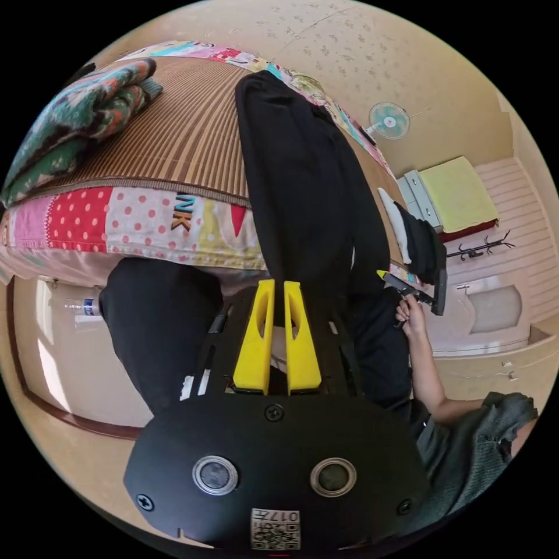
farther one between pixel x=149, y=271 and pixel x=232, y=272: pixel x=232, y=272
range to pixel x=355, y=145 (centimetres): 71.4
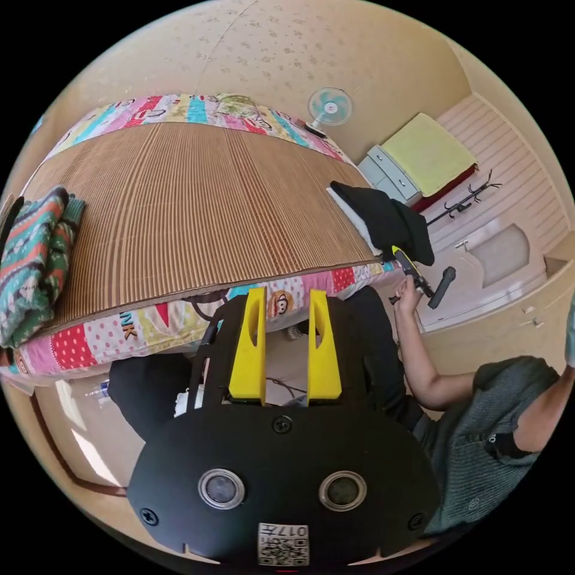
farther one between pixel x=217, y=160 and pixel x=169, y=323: pixel x=217, y=160
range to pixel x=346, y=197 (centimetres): 67.0
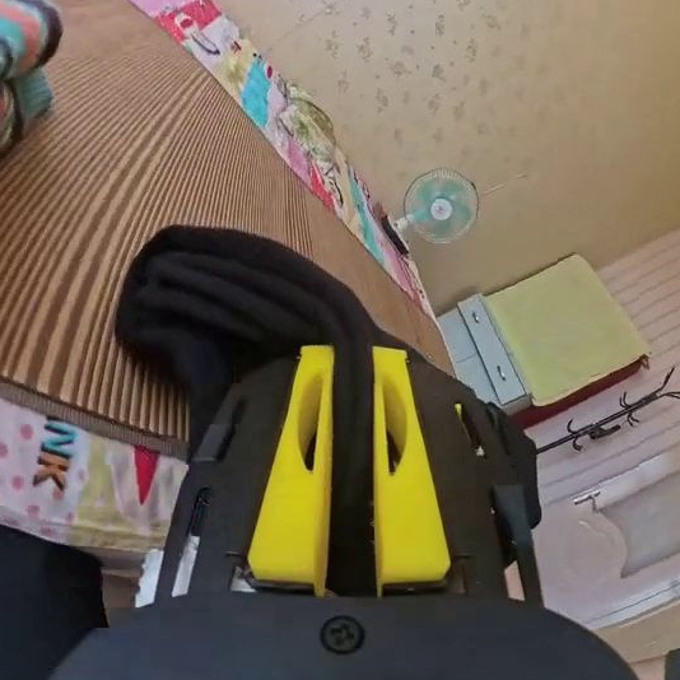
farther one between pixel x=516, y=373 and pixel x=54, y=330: pixel x=516, y=373
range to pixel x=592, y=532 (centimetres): 196.9
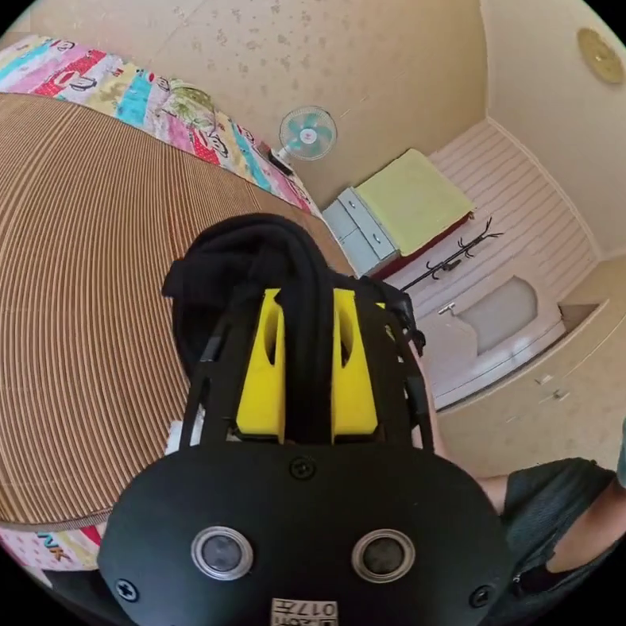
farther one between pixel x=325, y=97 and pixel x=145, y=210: pixel x=325, y=97
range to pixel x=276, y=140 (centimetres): 144.2
